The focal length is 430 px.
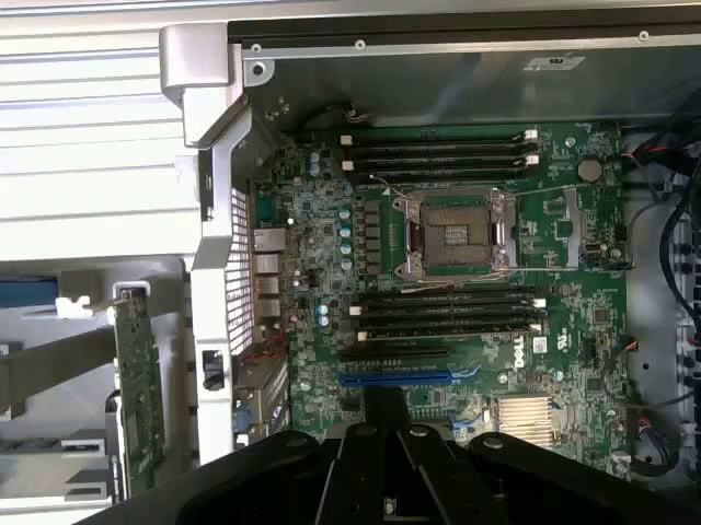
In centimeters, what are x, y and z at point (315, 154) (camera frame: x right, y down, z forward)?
(-2.7, -9.1, 34.8)

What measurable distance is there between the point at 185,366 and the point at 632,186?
41.3 cm

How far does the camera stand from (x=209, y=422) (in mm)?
207

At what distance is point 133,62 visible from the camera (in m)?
0.372

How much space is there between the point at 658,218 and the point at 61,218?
1.694 ft

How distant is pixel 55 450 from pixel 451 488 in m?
0.395

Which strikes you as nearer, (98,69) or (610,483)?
(610,483)

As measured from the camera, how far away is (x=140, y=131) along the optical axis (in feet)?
1.229

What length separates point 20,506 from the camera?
0.378 m

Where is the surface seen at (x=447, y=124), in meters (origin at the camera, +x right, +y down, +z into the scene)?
(0.080, -0.118, 0.352)

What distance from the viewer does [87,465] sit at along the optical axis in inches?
14.53

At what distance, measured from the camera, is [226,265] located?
20.8cm

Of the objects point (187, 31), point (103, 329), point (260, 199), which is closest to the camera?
point (187, 31)

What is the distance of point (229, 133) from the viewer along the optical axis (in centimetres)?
22.1

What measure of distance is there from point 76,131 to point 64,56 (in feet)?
0.216

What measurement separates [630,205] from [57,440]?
0.527 meters

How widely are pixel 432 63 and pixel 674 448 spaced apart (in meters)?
0.371

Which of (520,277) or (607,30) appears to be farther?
(520,277)

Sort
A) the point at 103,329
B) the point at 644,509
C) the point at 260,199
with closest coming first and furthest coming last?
the point at 644,509 < the point at 260,199 < the point at 103,329

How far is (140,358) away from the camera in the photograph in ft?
1.071

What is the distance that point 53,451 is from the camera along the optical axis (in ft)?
1.154

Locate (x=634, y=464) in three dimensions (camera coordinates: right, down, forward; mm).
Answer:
(241, 167, 360)

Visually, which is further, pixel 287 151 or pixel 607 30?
pixel 287 151
